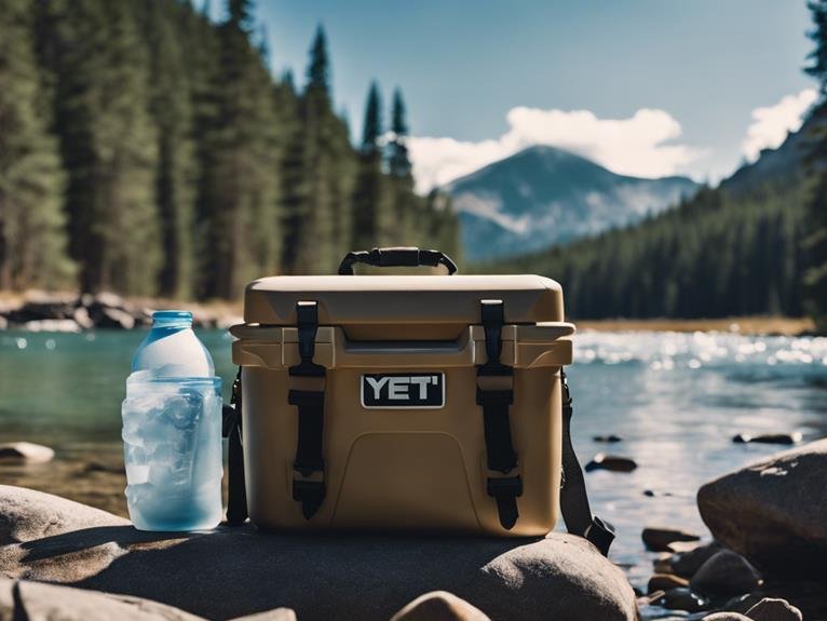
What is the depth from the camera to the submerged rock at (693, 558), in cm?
568.8
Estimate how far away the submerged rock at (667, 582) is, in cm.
535.9
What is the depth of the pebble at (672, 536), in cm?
644.5
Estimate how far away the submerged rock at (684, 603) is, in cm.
496.3
